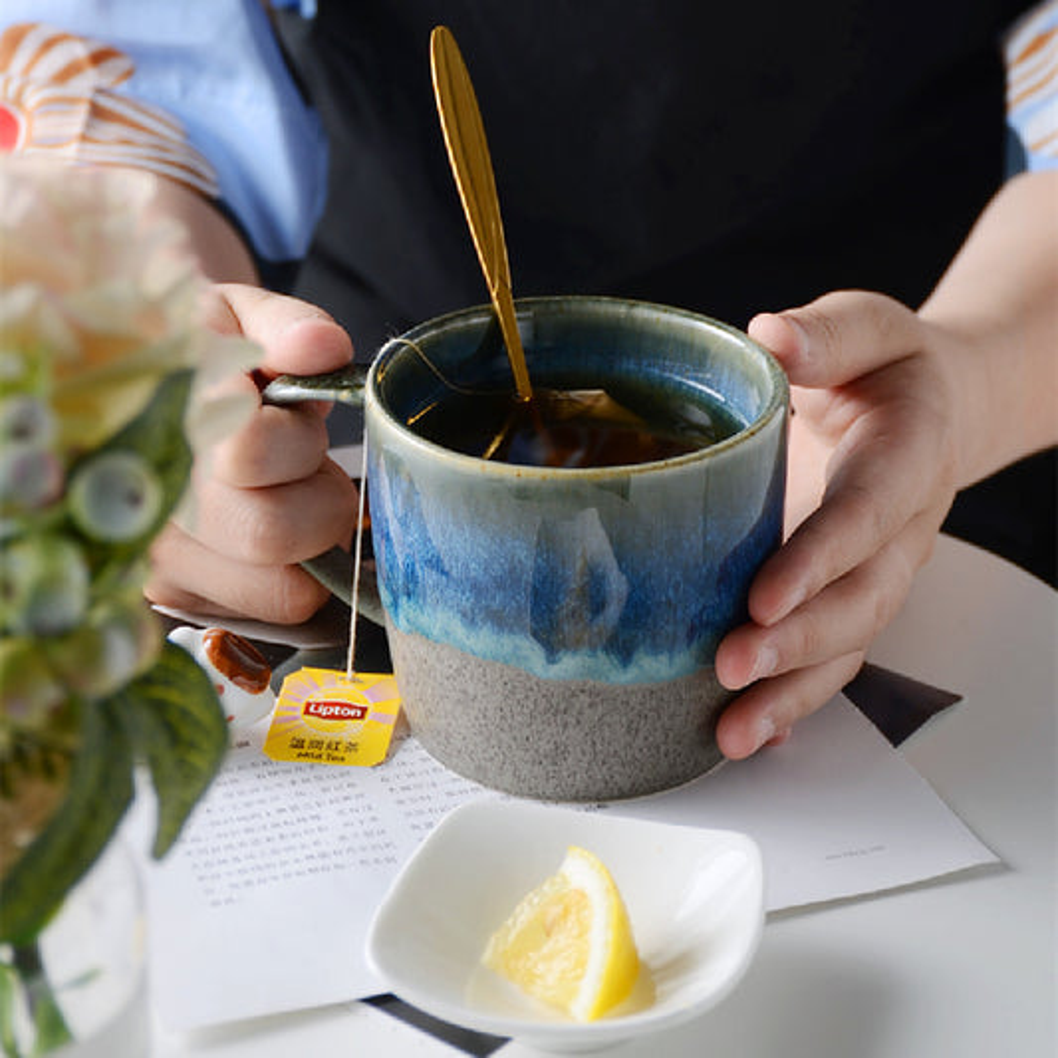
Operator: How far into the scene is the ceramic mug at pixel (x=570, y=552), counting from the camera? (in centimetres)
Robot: 41.9 centimetres
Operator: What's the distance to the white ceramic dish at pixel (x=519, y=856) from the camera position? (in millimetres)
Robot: 425 millimetres
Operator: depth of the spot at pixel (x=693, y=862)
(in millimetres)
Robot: 420 millimetres
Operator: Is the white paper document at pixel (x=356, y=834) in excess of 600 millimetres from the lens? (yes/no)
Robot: No
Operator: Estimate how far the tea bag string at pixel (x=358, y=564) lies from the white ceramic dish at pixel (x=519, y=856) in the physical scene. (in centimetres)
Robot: 9.7 centimetres
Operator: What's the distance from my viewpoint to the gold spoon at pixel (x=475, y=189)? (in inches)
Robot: 18.6 inches
